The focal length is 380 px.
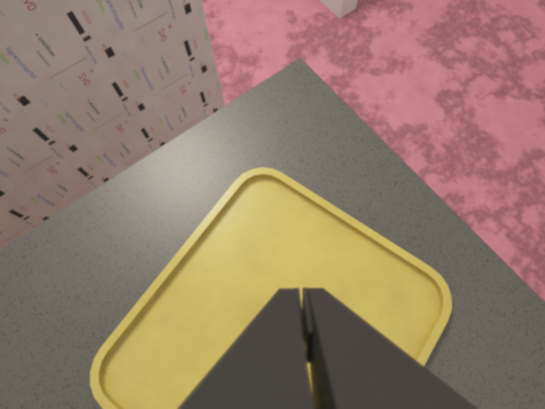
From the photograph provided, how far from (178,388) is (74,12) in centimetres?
51.3

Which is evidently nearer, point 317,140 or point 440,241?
point 440,241

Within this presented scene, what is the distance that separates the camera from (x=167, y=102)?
31.48 inches

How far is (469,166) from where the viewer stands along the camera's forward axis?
132.4cm

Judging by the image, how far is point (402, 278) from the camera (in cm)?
37.0

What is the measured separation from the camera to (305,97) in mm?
449

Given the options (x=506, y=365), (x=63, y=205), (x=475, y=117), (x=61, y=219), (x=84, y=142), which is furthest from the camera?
(x=475, y=117)

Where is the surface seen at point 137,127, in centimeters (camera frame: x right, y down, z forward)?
(-28.2, -16.2, 80.2)

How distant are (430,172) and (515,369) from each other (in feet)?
3.48

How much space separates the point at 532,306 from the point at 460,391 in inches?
4.27

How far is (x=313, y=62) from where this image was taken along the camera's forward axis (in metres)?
1.49

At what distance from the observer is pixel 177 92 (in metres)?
0.80

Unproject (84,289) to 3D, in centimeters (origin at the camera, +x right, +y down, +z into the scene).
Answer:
(-18.5, 8.3, 37.5)

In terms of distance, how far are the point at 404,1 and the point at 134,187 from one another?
1.60 metres

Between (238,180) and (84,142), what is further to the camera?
(84,142)

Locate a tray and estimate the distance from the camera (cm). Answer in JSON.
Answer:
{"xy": [244, 272], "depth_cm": 37.5}

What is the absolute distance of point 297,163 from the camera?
419 millimetres

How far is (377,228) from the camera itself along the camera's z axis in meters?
0.39
